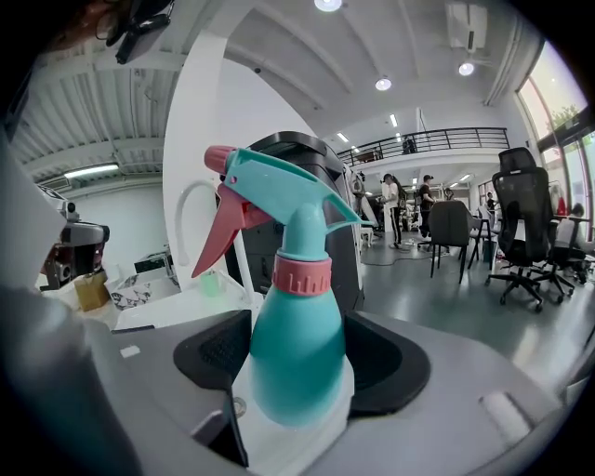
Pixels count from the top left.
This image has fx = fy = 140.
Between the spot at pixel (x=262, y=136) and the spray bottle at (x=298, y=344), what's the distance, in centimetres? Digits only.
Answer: 226.7
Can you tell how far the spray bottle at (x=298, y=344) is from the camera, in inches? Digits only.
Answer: 2.8
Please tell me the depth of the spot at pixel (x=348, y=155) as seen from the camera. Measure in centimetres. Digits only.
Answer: 571.7
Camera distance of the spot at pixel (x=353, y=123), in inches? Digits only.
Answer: 190.8
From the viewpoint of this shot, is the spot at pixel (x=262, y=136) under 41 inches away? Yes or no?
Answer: no
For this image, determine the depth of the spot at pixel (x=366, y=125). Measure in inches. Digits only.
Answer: 191.1
